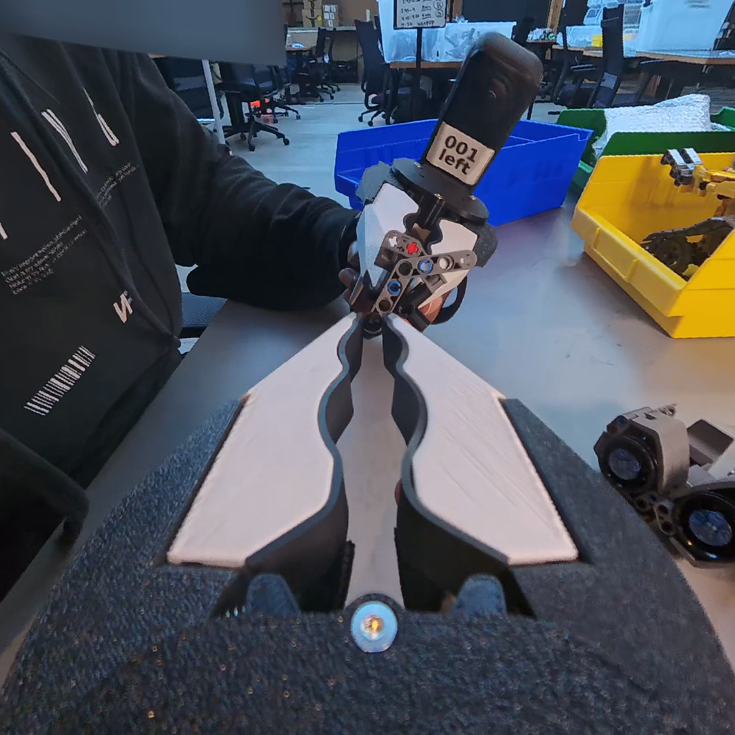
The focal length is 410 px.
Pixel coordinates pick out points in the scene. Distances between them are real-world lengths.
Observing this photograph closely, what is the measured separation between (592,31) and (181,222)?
17.771 feet

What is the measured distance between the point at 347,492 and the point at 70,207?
0.229 meters

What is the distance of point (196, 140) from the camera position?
1.242 feet

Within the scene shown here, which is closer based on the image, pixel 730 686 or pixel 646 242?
pixel 730 686

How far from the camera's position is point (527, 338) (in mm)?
355

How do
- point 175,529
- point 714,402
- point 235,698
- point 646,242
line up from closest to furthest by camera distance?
1. point 235,698
2. point 175,529
3. point 714,402
4. point 646,242

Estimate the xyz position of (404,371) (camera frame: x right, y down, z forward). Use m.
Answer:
(0.010, 0.001, 0.104)

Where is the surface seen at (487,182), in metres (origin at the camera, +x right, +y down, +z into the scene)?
(0.147, -0.227, 0.495)

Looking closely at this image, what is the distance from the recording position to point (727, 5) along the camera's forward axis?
288.5 centimetres

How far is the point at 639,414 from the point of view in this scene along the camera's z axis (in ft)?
0.730

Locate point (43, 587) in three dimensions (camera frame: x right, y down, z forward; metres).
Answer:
(-0.157, 0.106, 0.208)

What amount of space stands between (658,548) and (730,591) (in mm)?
195

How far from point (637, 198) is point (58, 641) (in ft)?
1.882

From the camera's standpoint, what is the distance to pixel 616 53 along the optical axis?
107.32 inches

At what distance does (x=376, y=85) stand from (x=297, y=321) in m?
3.944

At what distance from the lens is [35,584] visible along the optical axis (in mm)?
209

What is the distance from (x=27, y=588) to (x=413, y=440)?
0.227 metres

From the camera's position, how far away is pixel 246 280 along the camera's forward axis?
410 millimetres

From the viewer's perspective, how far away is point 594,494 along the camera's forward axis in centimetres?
7.3

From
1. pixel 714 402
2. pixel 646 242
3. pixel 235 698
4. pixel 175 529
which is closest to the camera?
pixel 235 698

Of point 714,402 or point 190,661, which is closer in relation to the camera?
point 190,661

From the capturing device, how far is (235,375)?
329mm

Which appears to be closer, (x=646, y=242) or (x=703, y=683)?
(x=703, y=683)
